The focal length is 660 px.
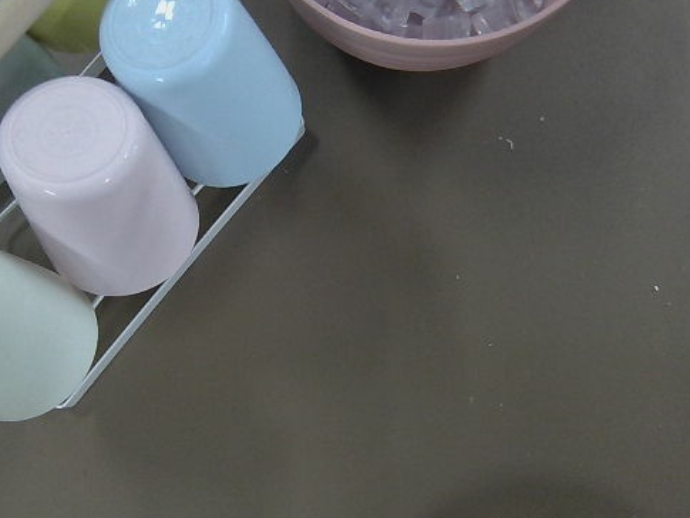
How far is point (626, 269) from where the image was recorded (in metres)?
0.405

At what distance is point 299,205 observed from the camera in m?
0.409

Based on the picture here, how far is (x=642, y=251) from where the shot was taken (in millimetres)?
407

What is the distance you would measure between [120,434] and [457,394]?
0.199m

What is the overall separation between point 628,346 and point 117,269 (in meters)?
0.292

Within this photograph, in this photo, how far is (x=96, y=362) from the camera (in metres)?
0.387

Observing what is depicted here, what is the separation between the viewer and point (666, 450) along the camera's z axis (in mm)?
384

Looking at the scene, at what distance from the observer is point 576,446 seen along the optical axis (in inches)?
15.10

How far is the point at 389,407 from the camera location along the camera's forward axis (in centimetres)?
38.6

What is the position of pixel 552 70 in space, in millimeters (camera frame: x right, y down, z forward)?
(130, -118, 428)

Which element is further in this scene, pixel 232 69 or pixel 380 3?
pixel 380 3

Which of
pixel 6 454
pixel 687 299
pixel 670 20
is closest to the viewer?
pixel 6 454

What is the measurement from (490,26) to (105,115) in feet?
0.752

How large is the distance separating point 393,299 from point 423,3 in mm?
170

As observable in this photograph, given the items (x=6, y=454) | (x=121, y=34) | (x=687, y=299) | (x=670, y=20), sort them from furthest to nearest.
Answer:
(x=670, y=20), (x=687, y=299), (x=6, y=454), (x=121, y=34)

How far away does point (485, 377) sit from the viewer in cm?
39.0

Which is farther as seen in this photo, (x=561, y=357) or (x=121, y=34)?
(x=561, y=357)

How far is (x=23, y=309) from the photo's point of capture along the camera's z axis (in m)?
0.258

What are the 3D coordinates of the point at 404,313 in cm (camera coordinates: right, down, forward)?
(3.6, 3.3, 39.7)

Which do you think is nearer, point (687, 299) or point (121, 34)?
point (121, 34)

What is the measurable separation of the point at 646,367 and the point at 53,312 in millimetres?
326

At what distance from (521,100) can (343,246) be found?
0.477 ft

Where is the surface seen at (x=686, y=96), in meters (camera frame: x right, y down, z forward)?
(0.213, -0.101, 0.426)
